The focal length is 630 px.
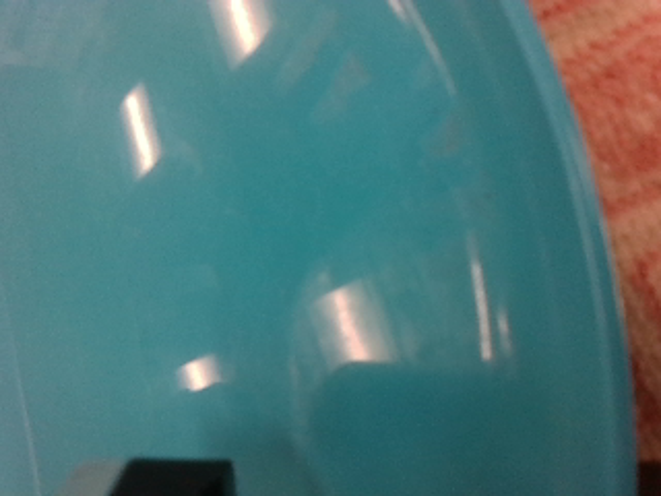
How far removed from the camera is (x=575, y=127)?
0.069 metres

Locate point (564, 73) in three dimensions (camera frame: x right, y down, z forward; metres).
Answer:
(0.024, -0.019, 0.070)

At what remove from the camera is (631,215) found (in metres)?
0.068

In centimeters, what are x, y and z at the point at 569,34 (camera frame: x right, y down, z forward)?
(2.5, -2.3, 6.9)

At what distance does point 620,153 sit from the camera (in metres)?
0.068

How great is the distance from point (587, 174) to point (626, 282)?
12mm

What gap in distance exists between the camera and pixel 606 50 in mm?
68

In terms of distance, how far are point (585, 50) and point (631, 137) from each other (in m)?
0.011

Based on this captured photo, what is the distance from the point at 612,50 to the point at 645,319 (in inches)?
1.14

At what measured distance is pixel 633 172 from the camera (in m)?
0.068

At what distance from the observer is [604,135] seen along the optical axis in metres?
0.069

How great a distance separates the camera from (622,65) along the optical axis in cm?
6.7

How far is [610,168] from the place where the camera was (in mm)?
69

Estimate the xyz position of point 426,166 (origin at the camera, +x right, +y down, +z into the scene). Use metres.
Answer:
(0.010, -0.010, 0.077)

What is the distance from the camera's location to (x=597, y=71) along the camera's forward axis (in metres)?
0.068
